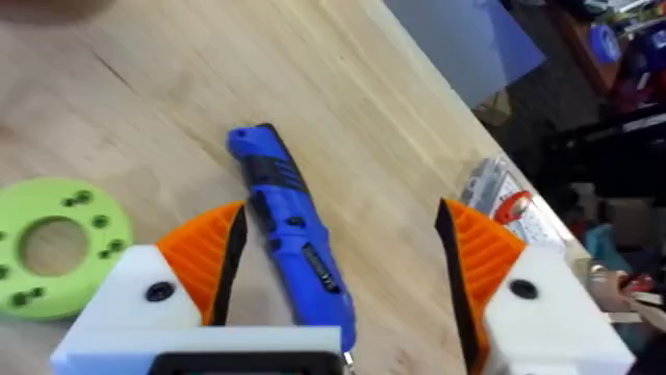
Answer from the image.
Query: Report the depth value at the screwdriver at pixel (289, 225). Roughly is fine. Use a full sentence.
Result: Seen from the camera, the screwdriver at pixel (289, 225) lies at a depth of 12 in.
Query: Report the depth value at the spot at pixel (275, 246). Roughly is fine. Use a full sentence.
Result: Seen from the camera, the spot at pixel (275, 246) lies at a depth of 12 in.
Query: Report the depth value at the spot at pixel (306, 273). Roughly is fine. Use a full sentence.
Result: Seen from the camera, the spot at pixel (306, 273) lies at a depth of 12 in.
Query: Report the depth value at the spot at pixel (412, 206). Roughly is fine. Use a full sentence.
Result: Seen from the camera, the spot at pixel (412, 206) lies at a depth of 17 in.
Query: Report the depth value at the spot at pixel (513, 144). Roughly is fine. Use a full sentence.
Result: Seen from the camera, the spot at pixel (513, 144) lies at a depth of 84 in.
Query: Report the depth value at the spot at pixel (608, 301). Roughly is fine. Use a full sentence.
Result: Seen from the camera, the spot at pixel (608, 301) lies at a depth of 22 in.
